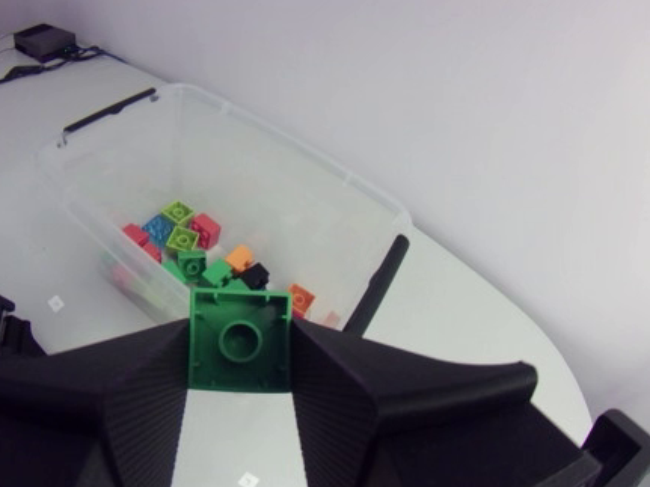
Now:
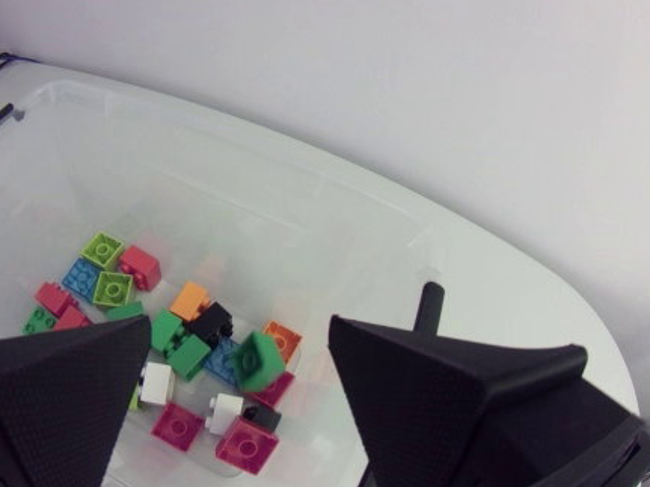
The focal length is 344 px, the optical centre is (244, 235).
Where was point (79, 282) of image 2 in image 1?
[156, 230]
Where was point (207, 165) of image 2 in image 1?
[280, 159]
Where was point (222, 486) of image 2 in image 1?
[234, 400]
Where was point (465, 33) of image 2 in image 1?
[468, 107]
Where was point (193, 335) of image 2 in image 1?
[239, 279]
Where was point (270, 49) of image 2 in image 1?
[325, 97]
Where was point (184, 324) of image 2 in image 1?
[233, 272]
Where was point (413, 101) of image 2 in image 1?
[424, 155]
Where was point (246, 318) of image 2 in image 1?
[278, 278]
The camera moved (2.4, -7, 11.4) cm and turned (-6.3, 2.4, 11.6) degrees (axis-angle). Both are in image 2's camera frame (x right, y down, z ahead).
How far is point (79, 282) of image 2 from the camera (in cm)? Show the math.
Same point in image 1: (156, 230)
Lens distortion: too large to triangulate
Estimated depth ≈ 28.5 cm
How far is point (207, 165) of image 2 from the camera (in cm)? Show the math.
Same point in image 1: (280, 159)
Lens distortion: small
With the camera's turn undone = (280, 159) rotated by (6.3, -2.4, -11.6) degrees = (246, 114)
Shift in y = 114 - 165 = -51 px
Pixels from centre = 114 - 235 = -121 px
Depth = (focal length × move down - pixels from centre × move ahead) / shift = (344 × (-7) - (-121) × 11.4) / (-51) = (-2408 - (-1379.4)) / (-51) = -1028.6 / (-51) = 20.2 cm
